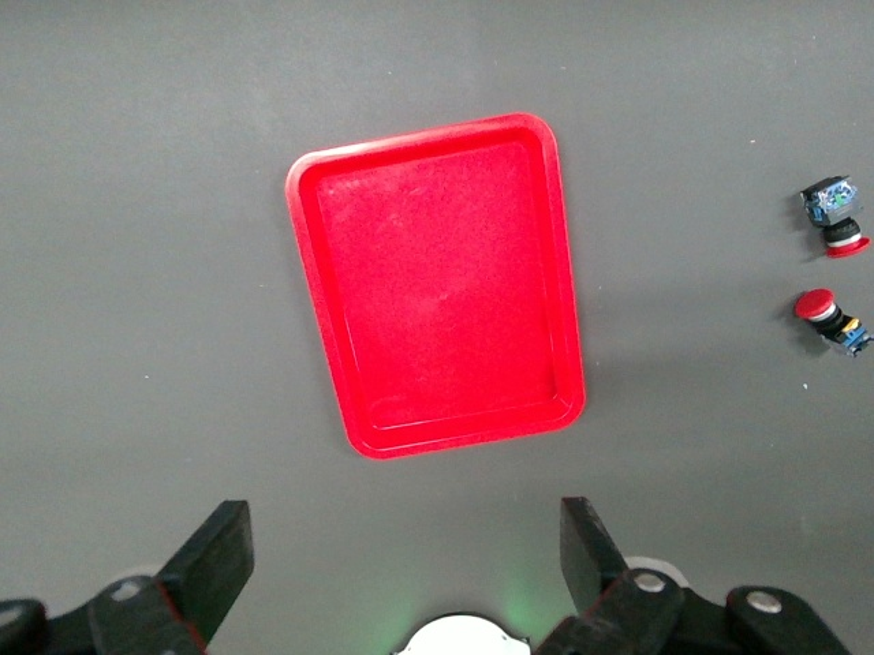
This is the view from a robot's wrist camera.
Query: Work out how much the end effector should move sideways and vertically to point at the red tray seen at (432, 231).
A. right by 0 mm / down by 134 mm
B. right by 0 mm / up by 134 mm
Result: B
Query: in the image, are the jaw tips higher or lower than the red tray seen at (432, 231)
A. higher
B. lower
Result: B
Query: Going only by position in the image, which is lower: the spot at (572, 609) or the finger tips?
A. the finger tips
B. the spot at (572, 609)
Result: B
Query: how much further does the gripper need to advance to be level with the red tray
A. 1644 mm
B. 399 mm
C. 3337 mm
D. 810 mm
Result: B
